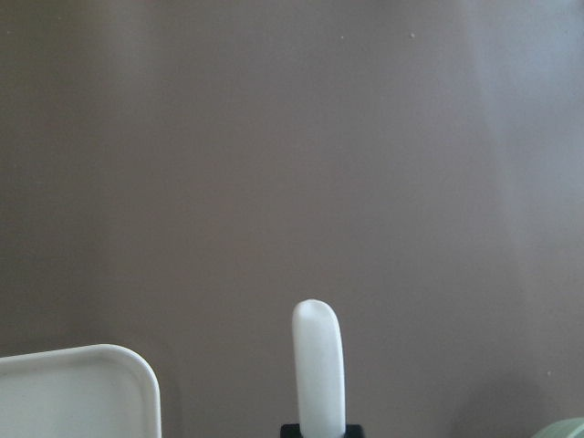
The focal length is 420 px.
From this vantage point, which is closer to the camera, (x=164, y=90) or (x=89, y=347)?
(x=89, y=347)

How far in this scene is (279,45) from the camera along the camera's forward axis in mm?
341

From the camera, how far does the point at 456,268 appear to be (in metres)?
0.353

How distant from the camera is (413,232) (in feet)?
1.138

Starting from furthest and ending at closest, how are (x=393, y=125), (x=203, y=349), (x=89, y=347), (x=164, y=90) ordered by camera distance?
(x=393, y=125) > (x=164, y=90) > (x=203, y=349) > (x=89, y=347)

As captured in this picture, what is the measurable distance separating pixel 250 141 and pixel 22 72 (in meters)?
0.155

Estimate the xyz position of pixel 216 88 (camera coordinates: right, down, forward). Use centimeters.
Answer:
(-5.6, -10.0, 31.6)

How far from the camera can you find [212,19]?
326mm

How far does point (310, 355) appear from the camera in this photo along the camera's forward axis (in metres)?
0.167

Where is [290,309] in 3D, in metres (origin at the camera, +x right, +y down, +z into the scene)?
(-0.001, 0.063, 0.302)

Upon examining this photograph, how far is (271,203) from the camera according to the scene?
1.025 feet

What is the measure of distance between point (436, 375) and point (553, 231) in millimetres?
185

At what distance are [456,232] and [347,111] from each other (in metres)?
0.138

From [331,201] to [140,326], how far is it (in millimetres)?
162

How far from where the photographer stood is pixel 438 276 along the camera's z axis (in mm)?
346

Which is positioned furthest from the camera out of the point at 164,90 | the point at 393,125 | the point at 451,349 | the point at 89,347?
the point at 393,125

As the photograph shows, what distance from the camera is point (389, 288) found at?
0.330 m

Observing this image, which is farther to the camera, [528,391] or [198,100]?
[528,391]

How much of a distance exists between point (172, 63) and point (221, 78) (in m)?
0.036

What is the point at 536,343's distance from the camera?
365 mm

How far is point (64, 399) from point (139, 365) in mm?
45

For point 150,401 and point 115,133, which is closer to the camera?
point 150,401

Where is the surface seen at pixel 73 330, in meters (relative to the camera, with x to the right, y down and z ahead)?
(-0.132, 0.066, 0.256)
